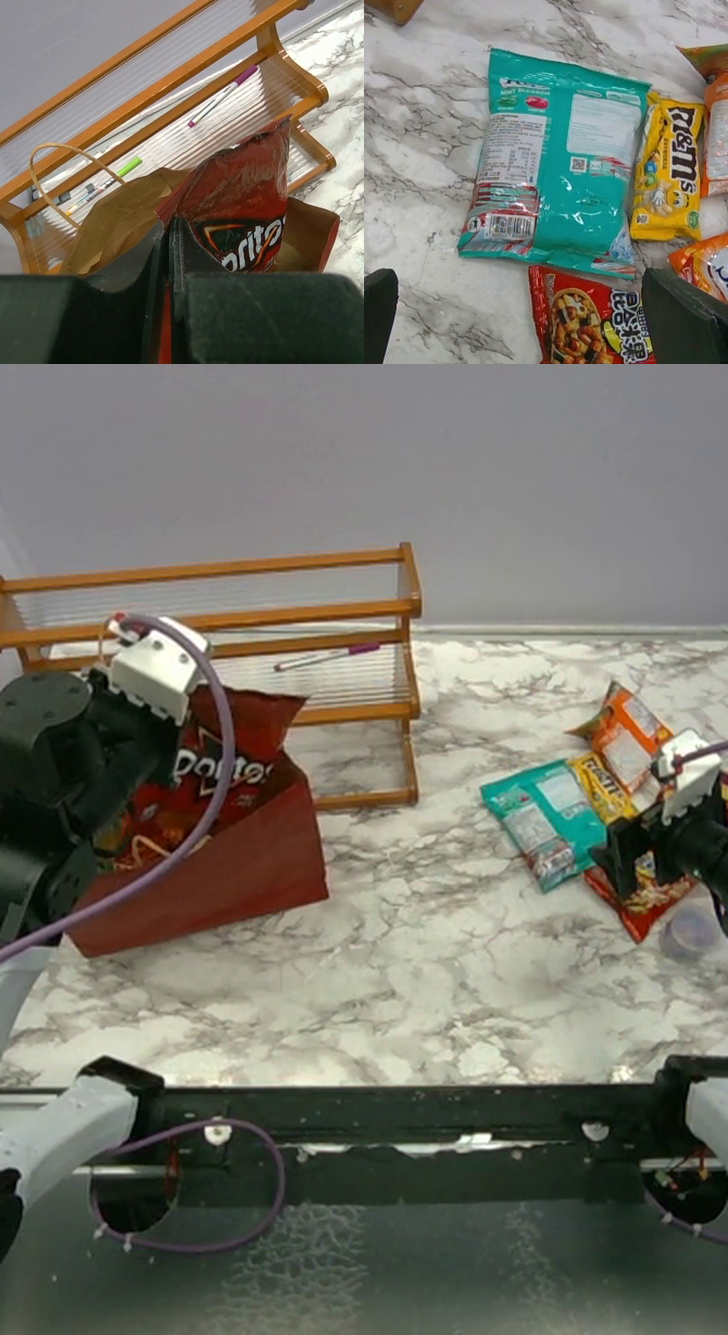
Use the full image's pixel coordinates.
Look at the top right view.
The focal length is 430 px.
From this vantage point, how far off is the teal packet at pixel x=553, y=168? 31.9 centimeters
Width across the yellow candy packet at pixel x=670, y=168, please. 5.3 centimeters
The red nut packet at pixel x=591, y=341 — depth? 27.8 centimeters
